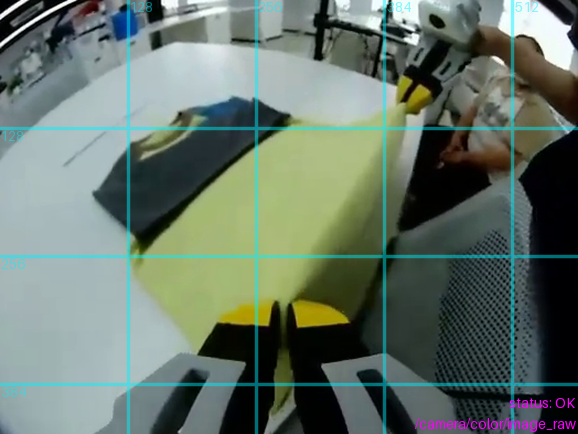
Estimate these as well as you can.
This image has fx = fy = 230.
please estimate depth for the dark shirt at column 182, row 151 31.9 cm
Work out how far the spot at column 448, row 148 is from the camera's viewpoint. 85.3 cm
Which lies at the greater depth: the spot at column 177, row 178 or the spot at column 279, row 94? the spot at column 279, row 94
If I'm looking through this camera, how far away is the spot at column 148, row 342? 18.2 cm
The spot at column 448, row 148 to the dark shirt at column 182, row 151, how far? 105.9 cm
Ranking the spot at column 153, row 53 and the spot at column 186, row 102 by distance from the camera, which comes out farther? the spot at column 153, row 53
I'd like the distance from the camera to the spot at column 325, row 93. 47.1 cm
